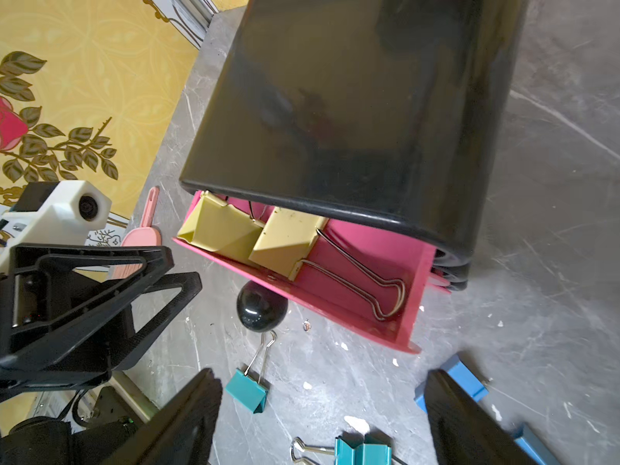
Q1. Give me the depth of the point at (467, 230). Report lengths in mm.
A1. 101mm

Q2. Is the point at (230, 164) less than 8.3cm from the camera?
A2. No

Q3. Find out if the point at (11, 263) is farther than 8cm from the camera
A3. Yes

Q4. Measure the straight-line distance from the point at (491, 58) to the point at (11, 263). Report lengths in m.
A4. 0.265m

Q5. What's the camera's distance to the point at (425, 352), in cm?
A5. 24.4cm

